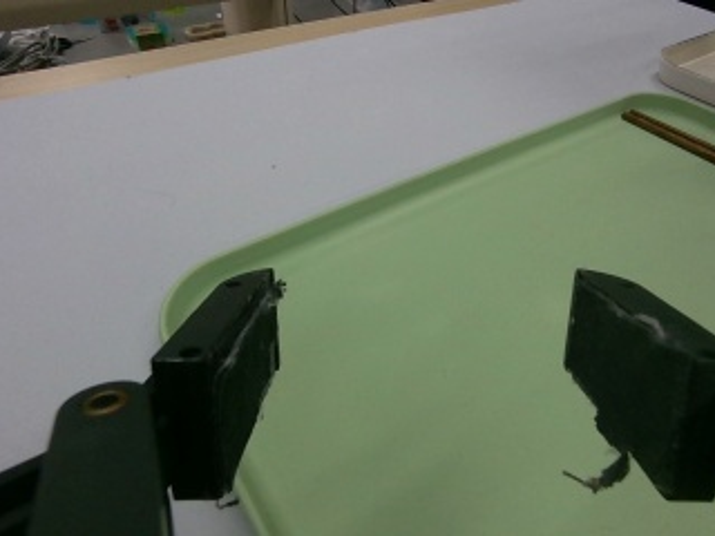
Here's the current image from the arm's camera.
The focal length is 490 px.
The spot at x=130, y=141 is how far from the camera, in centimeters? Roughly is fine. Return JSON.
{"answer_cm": 30}
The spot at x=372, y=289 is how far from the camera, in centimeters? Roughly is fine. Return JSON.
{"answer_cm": 22}
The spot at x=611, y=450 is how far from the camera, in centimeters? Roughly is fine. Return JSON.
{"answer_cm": 17}
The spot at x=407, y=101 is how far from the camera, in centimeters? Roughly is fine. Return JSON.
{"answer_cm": 35}
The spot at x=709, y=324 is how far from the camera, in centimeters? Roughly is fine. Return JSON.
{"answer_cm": 21}
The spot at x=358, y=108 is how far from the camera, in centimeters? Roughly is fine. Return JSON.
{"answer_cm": 34}
